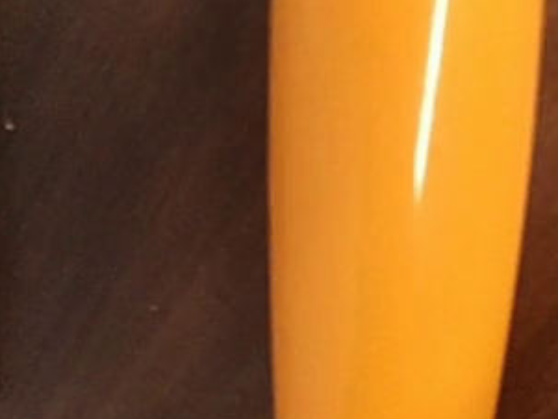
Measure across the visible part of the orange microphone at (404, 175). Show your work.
Actual size ≈ 3.2 cm
Endpoints: (270, 174), (530, 177)
Size in pixels = sqrt((530 - 270)^2 + (177 - 174)^2) = 260 px
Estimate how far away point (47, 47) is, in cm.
12.4
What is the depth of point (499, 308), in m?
0.08
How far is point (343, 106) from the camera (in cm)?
6.7
